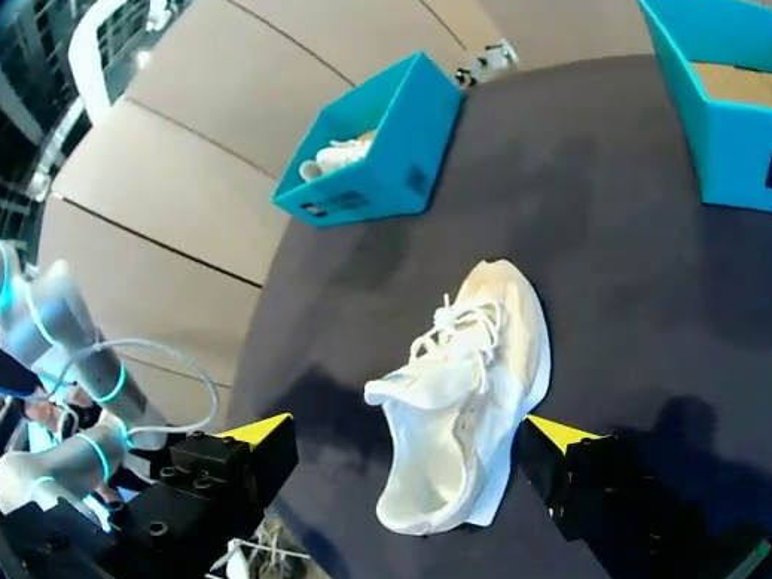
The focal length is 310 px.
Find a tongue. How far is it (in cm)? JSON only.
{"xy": [426, 383], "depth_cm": 20.9}
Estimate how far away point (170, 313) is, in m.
1.31
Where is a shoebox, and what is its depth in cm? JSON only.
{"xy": [409, 103], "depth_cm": 43.7}
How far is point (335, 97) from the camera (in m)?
1.64
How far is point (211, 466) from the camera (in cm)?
6.3
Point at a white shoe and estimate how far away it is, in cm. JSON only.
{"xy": [475, 372], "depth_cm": 24.0}
